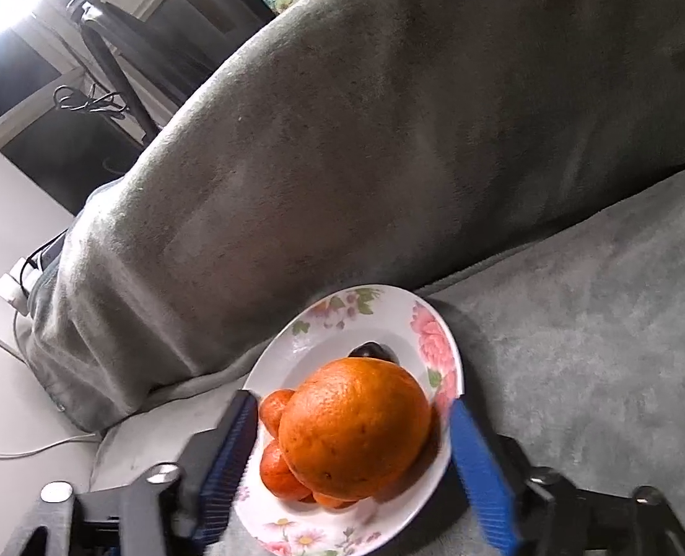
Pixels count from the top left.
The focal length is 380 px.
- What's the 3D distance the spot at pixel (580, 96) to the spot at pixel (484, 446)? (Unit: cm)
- The distance is about 17.7 cm.
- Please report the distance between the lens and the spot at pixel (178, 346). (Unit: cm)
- Approximately 34.3 cm.
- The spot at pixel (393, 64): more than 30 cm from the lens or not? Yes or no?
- no
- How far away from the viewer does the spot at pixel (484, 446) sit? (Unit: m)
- Roughly 0.083 m.
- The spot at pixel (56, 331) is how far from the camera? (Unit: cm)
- The depth is 32.8 cm.
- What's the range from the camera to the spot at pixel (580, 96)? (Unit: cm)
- That's 15.3 cm.
